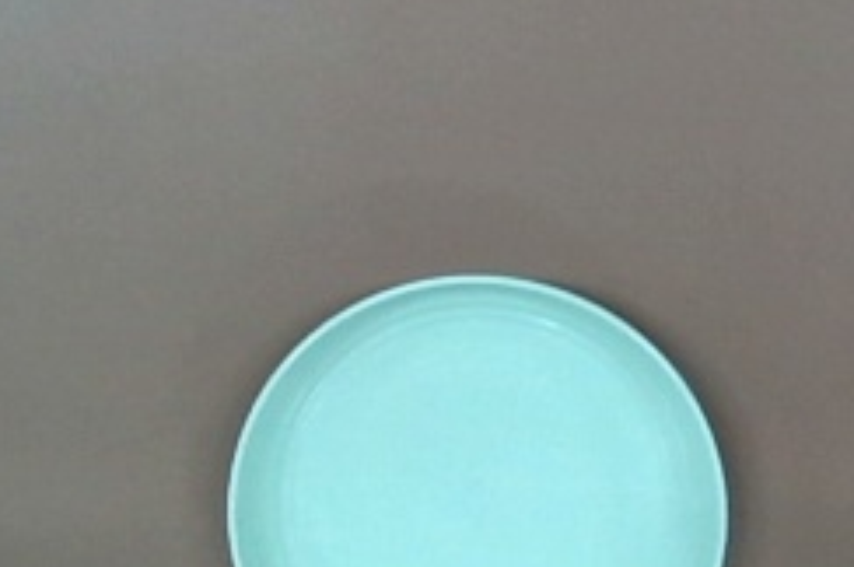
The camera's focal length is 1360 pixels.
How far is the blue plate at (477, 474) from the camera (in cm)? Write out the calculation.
True size ≈ 19.9 cm
Opposite edges: (229, 516), (726, 516)
Size in pixels = 726 − 229 = 497 px
Distance = focal length × true size / size in pixels = 1360 × 19.9 / 497 = 54.5 cm
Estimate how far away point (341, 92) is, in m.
0.542
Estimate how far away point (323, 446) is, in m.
0.553
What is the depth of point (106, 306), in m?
0.555
